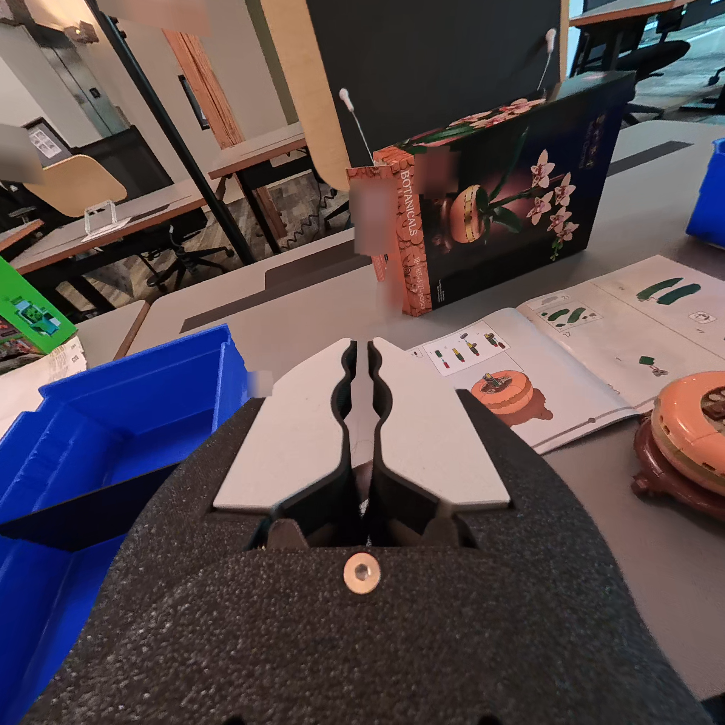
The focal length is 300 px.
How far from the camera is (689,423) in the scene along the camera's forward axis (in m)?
0.179

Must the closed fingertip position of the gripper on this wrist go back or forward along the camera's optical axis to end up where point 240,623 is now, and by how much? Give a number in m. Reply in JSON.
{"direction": "back", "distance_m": 0.100}

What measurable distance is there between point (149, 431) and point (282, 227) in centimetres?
263.2

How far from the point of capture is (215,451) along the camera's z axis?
7.7cm

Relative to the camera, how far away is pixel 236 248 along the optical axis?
157.8 centimetres

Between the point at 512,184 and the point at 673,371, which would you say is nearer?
the point at 673,371

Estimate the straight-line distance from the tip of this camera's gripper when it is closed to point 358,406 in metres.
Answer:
0.205

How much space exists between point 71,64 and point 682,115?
6.621m

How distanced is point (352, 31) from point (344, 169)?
0.129m

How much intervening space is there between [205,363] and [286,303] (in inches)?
8.61

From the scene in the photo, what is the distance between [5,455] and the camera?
0.273 meters

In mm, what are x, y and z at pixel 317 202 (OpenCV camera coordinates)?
(-467, -1660, 3151)

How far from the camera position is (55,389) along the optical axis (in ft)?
1.075

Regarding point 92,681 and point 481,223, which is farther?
point 481,223

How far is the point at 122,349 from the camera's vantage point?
55.9 centimetres

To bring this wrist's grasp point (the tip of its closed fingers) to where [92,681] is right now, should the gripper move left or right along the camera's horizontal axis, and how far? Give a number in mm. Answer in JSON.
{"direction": "left", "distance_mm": 36}

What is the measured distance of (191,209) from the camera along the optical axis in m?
1.585

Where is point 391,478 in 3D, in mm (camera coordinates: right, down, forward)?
(7, 27, 69)

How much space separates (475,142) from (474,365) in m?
0.223

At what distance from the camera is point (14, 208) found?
322.5 cm

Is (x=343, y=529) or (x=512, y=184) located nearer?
(x=343, y=529)

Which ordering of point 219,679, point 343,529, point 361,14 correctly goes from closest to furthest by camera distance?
point 219,679 → point 343,529 → point 361,14

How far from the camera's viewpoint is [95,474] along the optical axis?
1.116 ft

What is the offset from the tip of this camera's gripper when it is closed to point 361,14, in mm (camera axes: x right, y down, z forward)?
(-1, -367, 184)

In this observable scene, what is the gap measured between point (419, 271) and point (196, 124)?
5877 mm

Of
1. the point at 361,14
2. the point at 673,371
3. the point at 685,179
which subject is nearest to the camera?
the point at 673,371

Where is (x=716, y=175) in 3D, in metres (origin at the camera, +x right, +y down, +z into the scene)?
(0.382, -0.202, 0.329)
